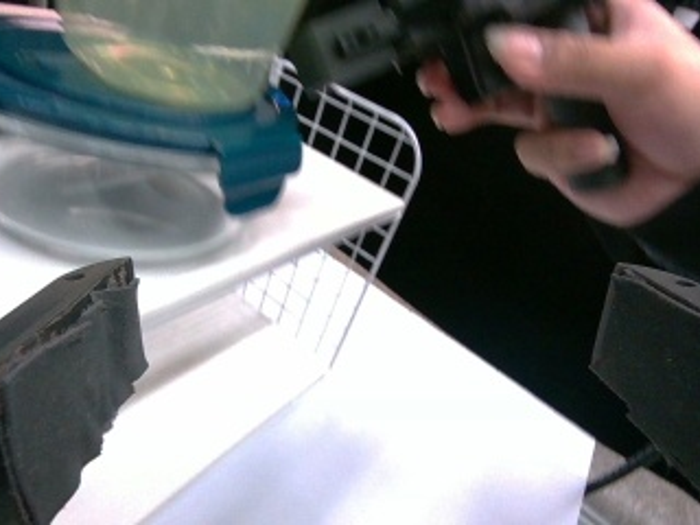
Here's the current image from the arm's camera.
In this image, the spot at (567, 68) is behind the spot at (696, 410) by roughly 0.110 m.
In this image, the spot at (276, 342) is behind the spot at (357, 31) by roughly 0.276 m.
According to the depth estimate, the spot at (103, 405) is 0.074 m from the camera.
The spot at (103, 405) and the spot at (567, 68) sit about 0.191 m from each other.
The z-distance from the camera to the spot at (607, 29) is 0.198 m.
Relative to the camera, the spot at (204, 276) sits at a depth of 0.210 m.
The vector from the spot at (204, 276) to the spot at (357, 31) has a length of 0.121 m.
